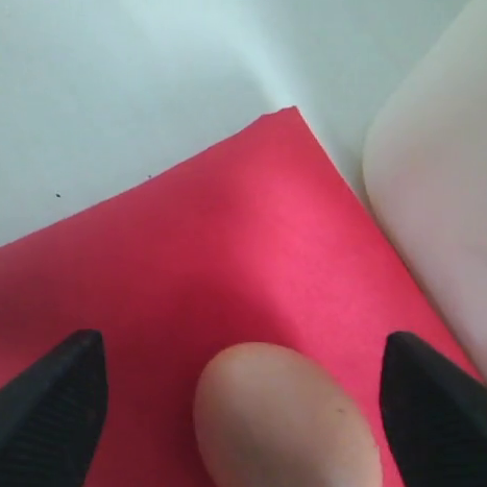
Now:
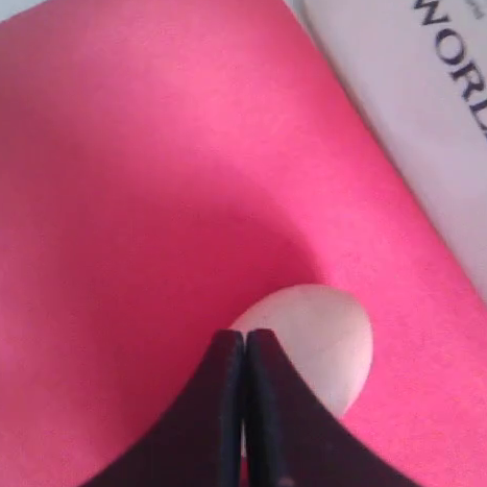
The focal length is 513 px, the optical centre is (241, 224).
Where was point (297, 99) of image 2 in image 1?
[368, 286]
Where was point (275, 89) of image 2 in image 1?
[346, 275]
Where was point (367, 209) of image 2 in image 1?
hidden
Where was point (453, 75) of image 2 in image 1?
out of view
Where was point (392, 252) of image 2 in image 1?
hidden
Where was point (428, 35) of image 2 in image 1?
out of view
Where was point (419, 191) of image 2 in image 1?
out of view
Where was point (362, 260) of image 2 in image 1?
hidden
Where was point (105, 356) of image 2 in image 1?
out of view
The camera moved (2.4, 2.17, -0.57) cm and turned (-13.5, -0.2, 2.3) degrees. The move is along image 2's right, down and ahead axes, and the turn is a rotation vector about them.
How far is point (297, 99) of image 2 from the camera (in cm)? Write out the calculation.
Same point in image 1: (368, 286)
Lens distortion: small
Without the rotation = (368, 286) rotated by (13.5, 0.2, -2.3) degrees = (370, 159)
Parallax in x = 370 - 297 = 73 px
Pixels from centre = 370 - 241 = 129 px
Depth = (focal length × move right - pixels from centre × move ahead) / parallax = (513 × 2.4 - 129 × (-0.57)) / 73 = (1231.2 - (-73.53)) / 73 = 1304.73 / 73 = 17.9 cm
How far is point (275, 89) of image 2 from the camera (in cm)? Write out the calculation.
Same point in image 1: (346, 275)
Lens distortion: small
Without the rotation = (346, 275) rotated by (13.5, 0.2, -2.3) degrees = (348, 149)
Parallax in x = 348 - 275 = 73 px
Pixels from centre = 348 - 241 = 107 px
Depth = (focal length × move right - pixels from centre × move ahead) / parallax = (513 × 2.4 - 107 × (-0.57)) / 73 = (1231.2 - (-60.99)) / 73 = 1292.19 / 73 = 17.7 cm
